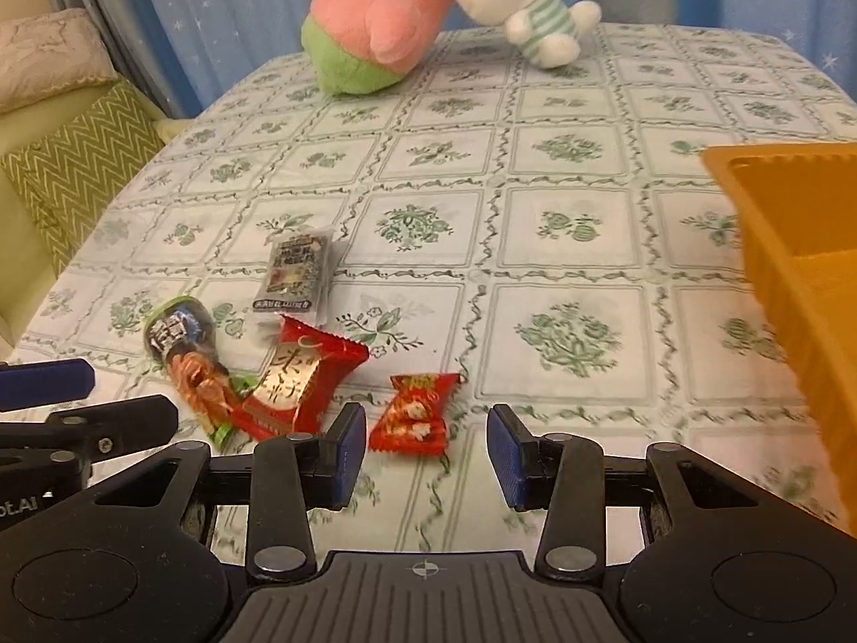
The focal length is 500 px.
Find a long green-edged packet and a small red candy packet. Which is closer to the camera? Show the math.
Long green-edged packet: at (197, 362), depth ~ 23.7 cm
Small red candy packet: at (416, 415), depth ~ 20.2 cm
Compare the depths: 20.2 < 23.7
Answer: small red candy packet
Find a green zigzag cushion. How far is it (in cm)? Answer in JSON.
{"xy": [74, 163], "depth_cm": 91.7}
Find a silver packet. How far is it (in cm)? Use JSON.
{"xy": [297, 272], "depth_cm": 27.7}
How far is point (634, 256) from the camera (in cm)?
26.2
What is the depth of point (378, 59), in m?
0.436
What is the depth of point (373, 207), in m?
0.343
